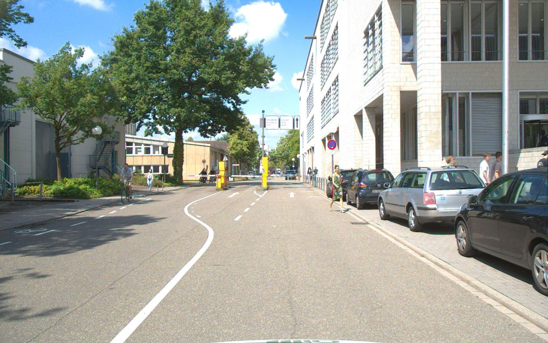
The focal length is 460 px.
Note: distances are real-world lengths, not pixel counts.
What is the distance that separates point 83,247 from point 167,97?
38.3 m

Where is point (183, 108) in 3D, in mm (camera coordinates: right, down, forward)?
(-8767, -5247, 42465)

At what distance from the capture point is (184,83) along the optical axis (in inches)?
1713

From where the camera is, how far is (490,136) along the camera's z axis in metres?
21.6

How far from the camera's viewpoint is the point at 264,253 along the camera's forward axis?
8.36 metres

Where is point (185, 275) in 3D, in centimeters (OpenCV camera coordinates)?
(-136, 148, 671)

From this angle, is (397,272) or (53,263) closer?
(397,272)

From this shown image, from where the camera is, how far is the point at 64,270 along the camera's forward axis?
6992 millimetres

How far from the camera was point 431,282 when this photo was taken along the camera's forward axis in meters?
6.42

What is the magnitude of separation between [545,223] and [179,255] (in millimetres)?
5686

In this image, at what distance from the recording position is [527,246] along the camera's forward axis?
604 cm

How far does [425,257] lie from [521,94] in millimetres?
17175

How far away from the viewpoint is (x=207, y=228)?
12035mm

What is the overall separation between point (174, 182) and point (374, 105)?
25.1 meters

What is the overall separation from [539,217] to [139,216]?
42.5ft

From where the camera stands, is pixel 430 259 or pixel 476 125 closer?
pixel 430 259

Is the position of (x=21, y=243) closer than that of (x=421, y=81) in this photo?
Yes

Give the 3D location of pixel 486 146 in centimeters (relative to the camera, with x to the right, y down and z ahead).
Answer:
(971, -97, 2153)

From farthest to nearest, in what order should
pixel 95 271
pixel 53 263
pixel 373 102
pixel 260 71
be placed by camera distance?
1. pixel 260 71
2. pixel 373 102
3. pixel 53 263
4. pixel 95 271

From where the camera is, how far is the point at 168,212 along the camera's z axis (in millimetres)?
17189

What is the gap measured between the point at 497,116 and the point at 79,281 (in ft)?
66.9

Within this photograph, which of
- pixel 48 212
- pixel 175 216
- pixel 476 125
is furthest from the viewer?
pixel 476 125

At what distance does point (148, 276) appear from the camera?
6.54 m
